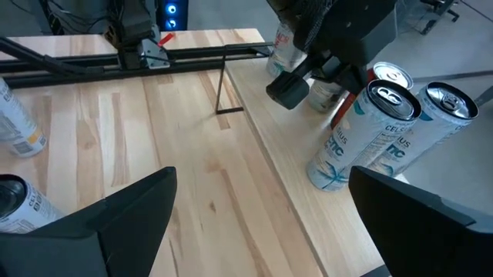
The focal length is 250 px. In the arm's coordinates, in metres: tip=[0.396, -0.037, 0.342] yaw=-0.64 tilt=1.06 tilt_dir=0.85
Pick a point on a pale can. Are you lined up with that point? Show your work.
Pale can: pixel (28, 211)
Spot straight below the gripper: below the picture
Offset right in the picture ≈ -0.221 m
Offset up in the picture ≈ 0.054 m
Picture right, in the arm's axes = (cos(yaw), sin(yaw)) = (cos(-0.64), sin(-0.64)) = (0.802, -0.597)
Picture up, in the arm's axes = (-sin(yaw), cos(yaw)) = (0.597, 0.802)
Move = offset right × picture right + offset up × picture up = -0.221 × (0.802, -0.597) + 0.054 × (0.597, 0.802) = (-0.145, 0.175) m
Target = tip + move = (0.396, -0.037) + (-0.145, 0.175) = (0.251, 0.138) m
Distance to move = √((-0.145)² + 0.175²) = 0.227 m
Lined up (within 0.02 m)? 0.227 ≥ 0.02, so no
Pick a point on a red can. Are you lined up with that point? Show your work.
Red can: pixel (384, 71)
Spot straight below the gripper: below the picture
Offset right in the picture ≈ 0.185 m
Offset up in the picture ≈ 0.221 m
Picture right, in the arm's axes = (cos(yaw), sin(yaw)) = (cos(-0.64), sin(-0.64)) = (0.802, -0.597)
Picture up, in the arm's axes = (-sin(yaw), cos(yaw)) = (0.597, 0.802)
Move = offset right × picture right + offset up × picture up = 0.185 × (0.802, -0.597) + 0.221 × (0.597, 0.802) = (0.280, 0.067) m
Target = tip + move = (0.396, -0.037) + (0.280, 0.067) = (0.676, 0.030) m
Distance to move = √(0.280² + 0.067²) = 0.288 m
Lined up (within 0.02 m)? 0.288 ≥ 0.02, so no
